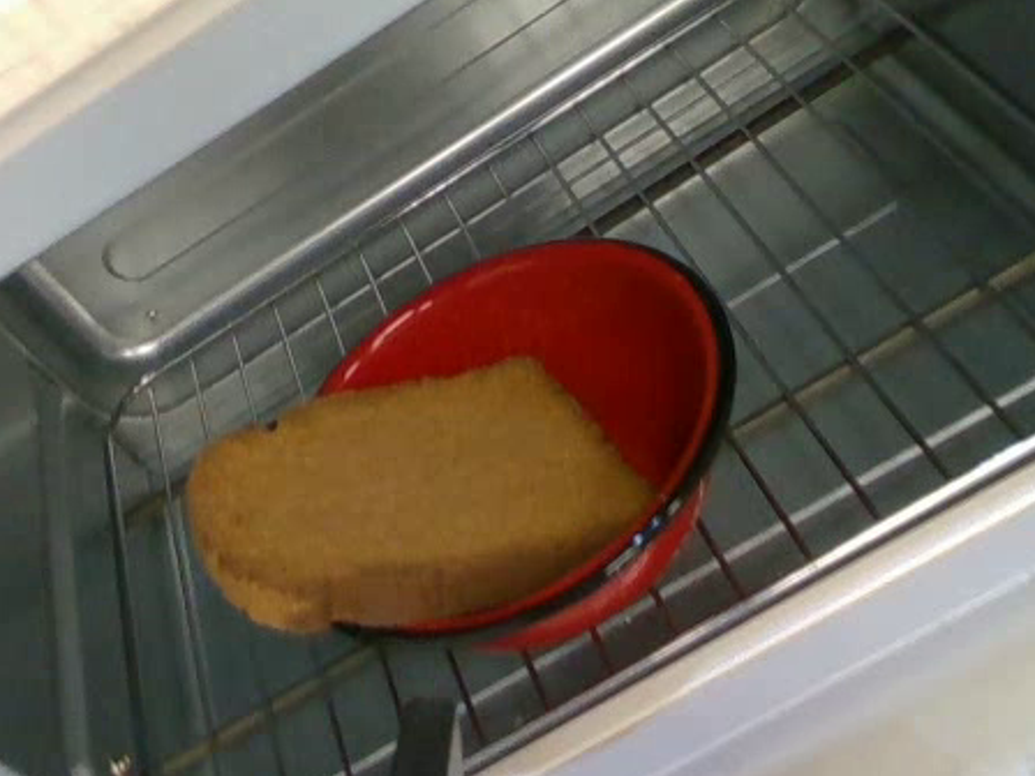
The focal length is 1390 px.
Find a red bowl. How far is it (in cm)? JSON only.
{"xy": [624, 322], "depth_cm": 45.7}
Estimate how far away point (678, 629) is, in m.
0.433
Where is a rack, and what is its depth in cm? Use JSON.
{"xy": [941, 299], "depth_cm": 48.3}
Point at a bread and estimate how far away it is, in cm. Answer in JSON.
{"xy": [428, 500], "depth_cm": 42.1}
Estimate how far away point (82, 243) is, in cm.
63.5
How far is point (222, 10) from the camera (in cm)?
25.6
